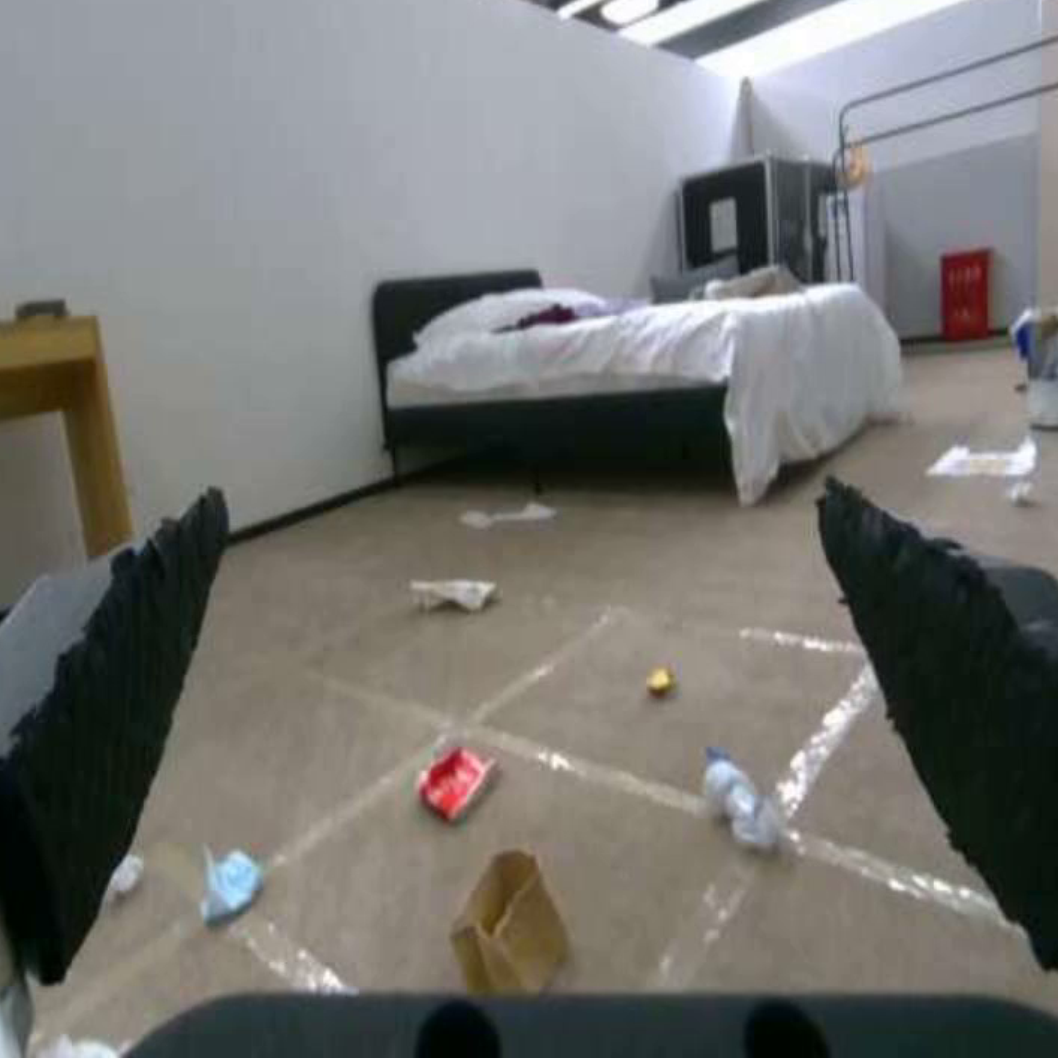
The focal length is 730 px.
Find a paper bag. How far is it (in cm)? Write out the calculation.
Pixel: (512, 925)
Endpoints: (452, 948), (556, 907)
Apparent span = sqrt((556 - 452)^2 + (948 - 907)^2) = 112 px
Real span: about 13.2 cm
Depth = focal length * real span / apparent span = 730 * 13.2 / 112 = 86.0 cm
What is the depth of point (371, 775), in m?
1.339
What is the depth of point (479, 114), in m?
4.316
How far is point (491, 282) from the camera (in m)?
4.376
